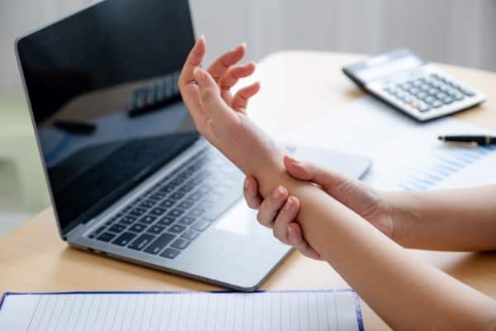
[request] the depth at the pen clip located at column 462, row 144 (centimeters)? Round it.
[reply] around 125 centimeters
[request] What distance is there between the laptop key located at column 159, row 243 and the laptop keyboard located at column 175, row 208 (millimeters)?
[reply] around 67 millimeters
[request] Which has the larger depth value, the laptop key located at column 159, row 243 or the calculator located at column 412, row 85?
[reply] the calculator
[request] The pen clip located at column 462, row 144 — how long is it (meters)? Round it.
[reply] around 0.04 meters
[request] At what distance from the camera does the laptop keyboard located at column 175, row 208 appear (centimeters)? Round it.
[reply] around 111 centimeters
